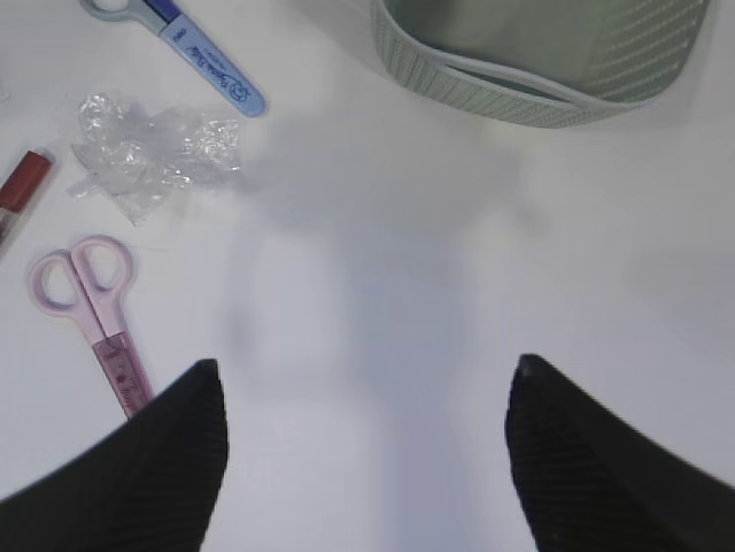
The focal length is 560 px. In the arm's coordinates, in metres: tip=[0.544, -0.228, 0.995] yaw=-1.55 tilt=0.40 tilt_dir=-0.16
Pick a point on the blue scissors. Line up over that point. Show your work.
Blue scissors: pixel (241, 94)
Going straight down, the gripper lands at: (330, 286)
Error right in the picture: about -0.049 m
Error up in the picture: about 0.108 m
Picture right, in the arm's axes = (cos(yaw), sin(yaw)) = (cos(-1.55), sin(-1.55)) = (0.021, -1.000)
Picture up, in the arm's axes = (-sin(yaw), cos(yaw)) = (1.000, 0.021)
Move = error right * picture right + error up * picture up = -0.049 * (0.021, -1.000) + 0.108 * (1.000, 0.021) = (0.107, 0.051) m
New position = tip + move = (0.544, -0.228) + (0.107, 0.051) = (0.651, -0.177) m
Length of the move = sqrt(0.107^2 + 0.051^2) = 0.119 m
Already lined up (within 0.02 m)? 0.119 >= 0.02, so no
